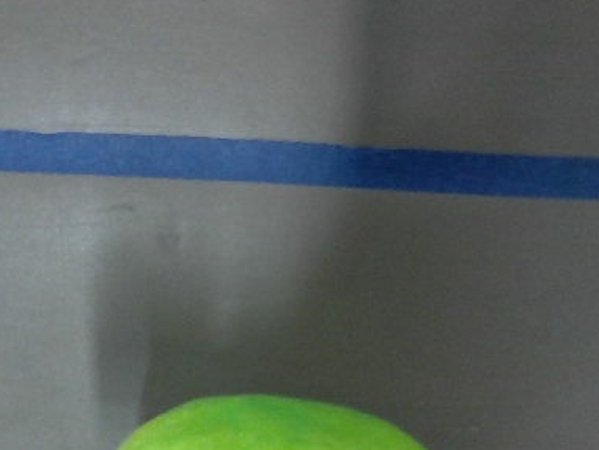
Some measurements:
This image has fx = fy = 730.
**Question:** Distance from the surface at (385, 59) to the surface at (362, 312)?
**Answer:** 61 mm

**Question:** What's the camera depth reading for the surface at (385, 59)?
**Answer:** 171 mm

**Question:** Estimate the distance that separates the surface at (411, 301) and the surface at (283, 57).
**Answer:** 67 mm

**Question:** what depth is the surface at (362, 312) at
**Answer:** 182 mm

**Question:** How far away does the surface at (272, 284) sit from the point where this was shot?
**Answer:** 179 mm

